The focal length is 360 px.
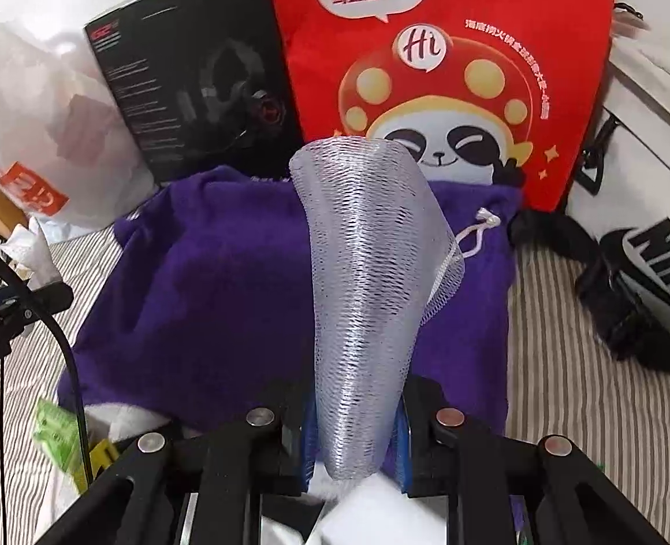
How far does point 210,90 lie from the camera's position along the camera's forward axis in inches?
10.49

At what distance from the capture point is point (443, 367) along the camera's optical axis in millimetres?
223

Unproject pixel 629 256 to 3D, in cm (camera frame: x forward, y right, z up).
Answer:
(19.8, 21.9, 1.0)

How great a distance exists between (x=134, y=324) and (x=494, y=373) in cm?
29.3

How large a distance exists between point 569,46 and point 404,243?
0.667ft

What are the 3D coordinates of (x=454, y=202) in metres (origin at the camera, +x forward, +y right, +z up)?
(0.259, 0.092, 0.054)

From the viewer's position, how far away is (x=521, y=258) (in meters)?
0.27

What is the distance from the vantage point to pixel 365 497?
0.16 metres

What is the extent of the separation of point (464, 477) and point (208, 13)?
0.996 feet

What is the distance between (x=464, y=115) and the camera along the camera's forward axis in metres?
0.22

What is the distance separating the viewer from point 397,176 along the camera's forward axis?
79 millimetres

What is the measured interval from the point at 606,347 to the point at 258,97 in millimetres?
346

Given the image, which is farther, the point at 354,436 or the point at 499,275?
the point at 499,275

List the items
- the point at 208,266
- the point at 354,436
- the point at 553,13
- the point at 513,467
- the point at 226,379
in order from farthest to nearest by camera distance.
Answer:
1. the point at 208,266
2. the point at 226,379
3. the point at 553,13
4. the point at 354,436
5. the point at 513,467

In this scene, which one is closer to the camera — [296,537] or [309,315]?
[296,537]

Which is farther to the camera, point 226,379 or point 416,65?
point 226,379

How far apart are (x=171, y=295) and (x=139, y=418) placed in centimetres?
11.5

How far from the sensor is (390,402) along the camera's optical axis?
0.274 feet

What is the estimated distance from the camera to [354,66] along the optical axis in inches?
8.64

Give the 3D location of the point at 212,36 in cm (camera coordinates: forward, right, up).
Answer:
(22.3, -10.0, 18.3)

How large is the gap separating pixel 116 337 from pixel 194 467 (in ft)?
0.86

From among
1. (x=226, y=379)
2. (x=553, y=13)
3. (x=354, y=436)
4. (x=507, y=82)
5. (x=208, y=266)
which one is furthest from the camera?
(x=208, y=266)

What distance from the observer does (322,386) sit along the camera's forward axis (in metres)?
0.09
